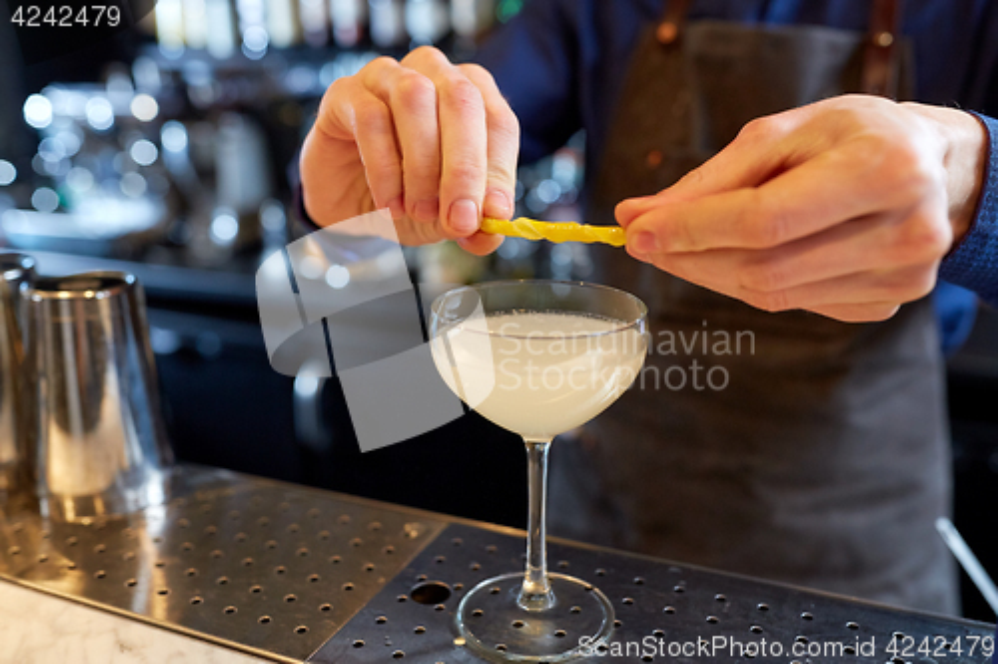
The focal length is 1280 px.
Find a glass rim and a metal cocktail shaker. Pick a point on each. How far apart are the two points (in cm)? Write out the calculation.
Glass rim: at (549, 282), depth ≈ 63.4 cm
Metal cocktail shaker: at (94, 397), depth ≈ 69.8 cm
Gap across the image ≈ 25.2 cm
Depth gap = 69.8 − 63.4 = 6.4 cm
Total distance = √(gap across the image² + depth gap²) = √(25.2² + 6.4²) = 26.0 cm
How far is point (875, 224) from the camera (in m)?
0.51
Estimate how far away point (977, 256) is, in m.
0.60
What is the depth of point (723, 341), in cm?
90.7
